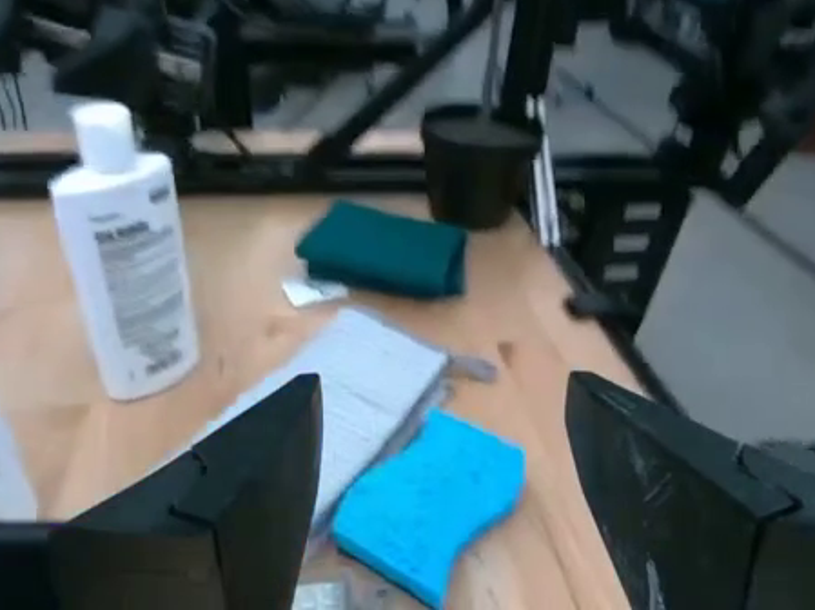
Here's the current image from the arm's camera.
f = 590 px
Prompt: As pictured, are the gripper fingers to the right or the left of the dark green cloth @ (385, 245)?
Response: Right.

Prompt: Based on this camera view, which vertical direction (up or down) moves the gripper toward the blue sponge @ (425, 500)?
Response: Down.

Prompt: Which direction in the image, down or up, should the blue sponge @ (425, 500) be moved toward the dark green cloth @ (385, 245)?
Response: Up.

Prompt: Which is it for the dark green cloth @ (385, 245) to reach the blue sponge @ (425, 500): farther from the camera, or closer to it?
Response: Closer.

